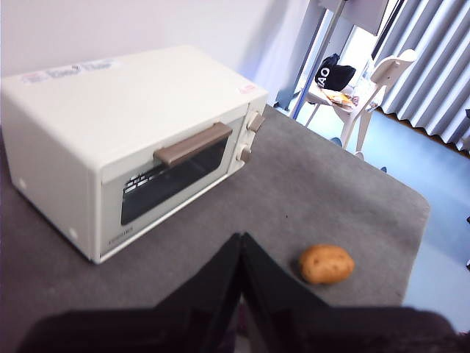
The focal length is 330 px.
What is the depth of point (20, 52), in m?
0.603
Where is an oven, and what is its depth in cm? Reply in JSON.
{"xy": [125, 140], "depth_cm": 39.3}
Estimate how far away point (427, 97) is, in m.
2.979
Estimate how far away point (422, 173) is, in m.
2.556
